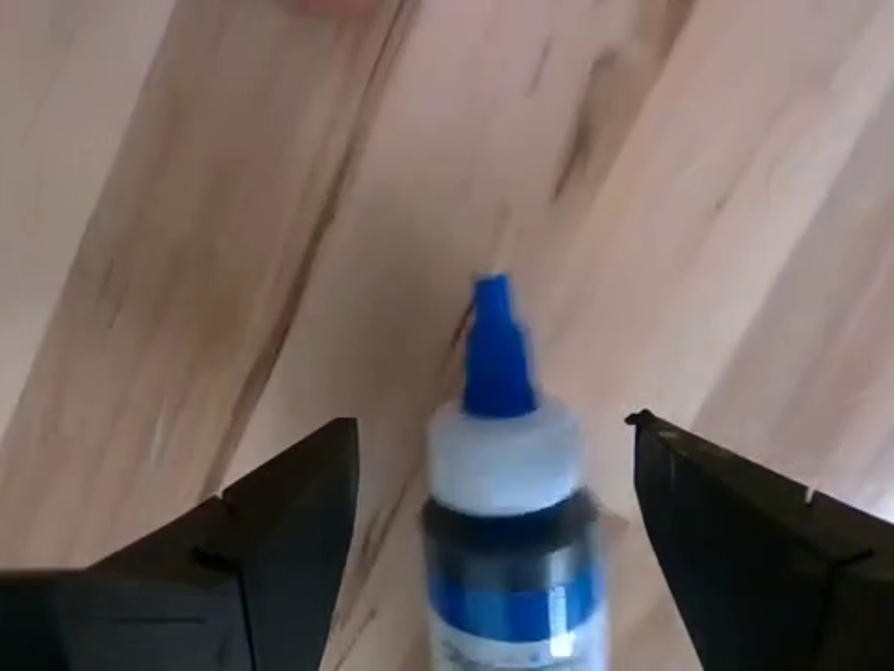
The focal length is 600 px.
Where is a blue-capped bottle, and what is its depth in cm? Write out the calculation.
Location: (513, 548)
Edges: (431, 480), (579, 470)
Apparent span = sqrt((579 - 431)^2 + (480 - 470)^2) = 148 px
Physical span: about 2.7 cm
Depth = focal length * physical span / apparent span = 600 * 2.7 / 148 = 10.9 cm
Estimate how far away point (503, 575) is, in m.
0.10
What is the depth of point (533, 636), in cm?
10.2
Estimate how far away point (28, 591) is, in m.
0.04
